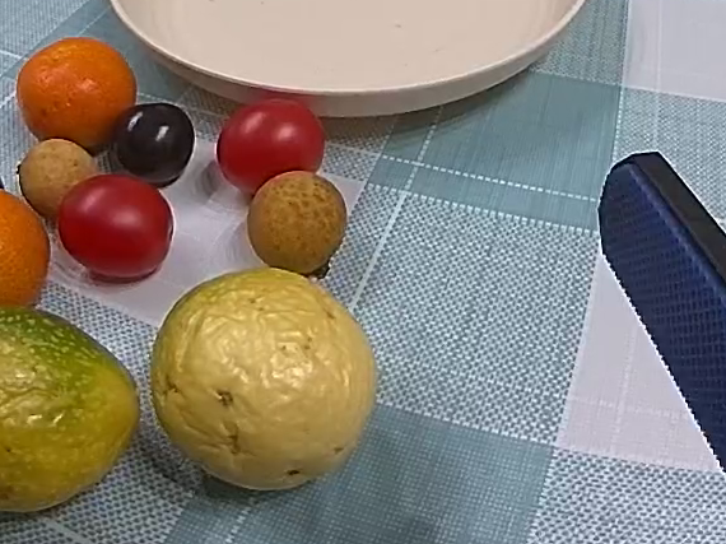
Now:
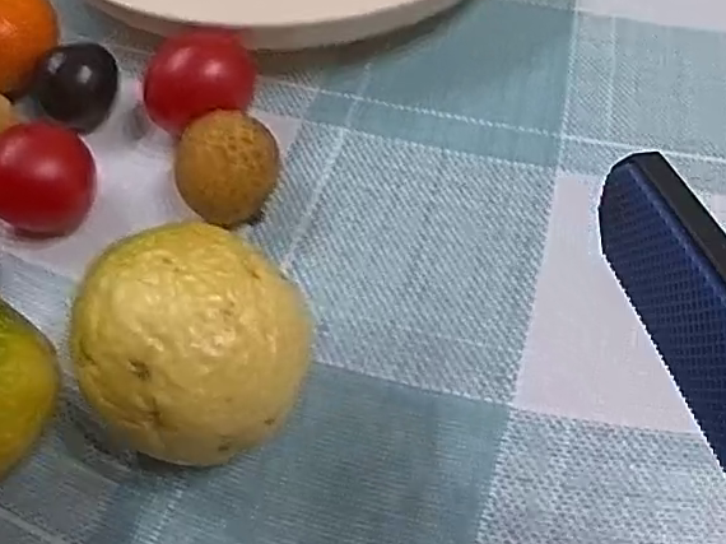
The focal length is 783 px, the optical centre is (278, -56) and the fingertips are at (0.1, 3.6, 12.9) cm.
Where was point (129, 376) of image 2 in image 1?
[213, 403]
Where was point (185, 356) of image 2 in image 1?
[267, 385]
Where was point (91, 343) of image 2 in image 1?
[176, 374]
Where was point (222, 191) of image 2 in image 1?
[293, 245]
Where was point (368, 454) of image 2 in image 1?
[422, 486]
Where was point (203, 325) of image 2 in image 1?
[284, 358]
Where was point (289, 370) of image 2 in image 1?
[358, 404]
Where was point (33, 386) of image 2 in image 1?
[117, 413]
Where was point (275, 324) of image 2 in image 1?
[349, 360]
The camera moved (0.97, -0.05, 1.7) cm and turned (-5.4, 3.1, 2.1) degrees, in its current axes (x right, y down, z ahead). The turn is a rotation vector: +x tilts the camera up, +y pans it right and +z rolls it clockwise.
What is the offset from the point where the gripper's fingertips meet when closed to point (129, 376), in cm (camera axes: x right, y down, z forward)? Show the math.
Match in image 1: (213, 403)
Lens distortion: too large to triangulate
Depth ~ 12.4 cm
Right of the camera ~ -2.7 cm
Down from the camera ~ 7.8 cm
From the fingertips = (right, down, depth) - fingertips = (-2.7, 7.8, 12.4) - (0.1, 3.6, 12.9) = (-2.8, 4.2, -0.5) cm
Between the fingers? no
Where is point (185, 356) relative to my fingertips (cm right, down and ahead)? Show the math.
Match in image 1: (267, 385)
Lens distortion: too large to triangulate
Depth ~ 12.5 cm
Right of the camera ~ -1.7 cm
Down from the camera ~ 7.3 cm
From the fingertips = (right, down, depth) - fingertips = (-1.7, 7.3, 12.5) - (0.1, 3.6, 12.9) = (-1.8, 3.7, -0.4) cm
Between the fingers? no
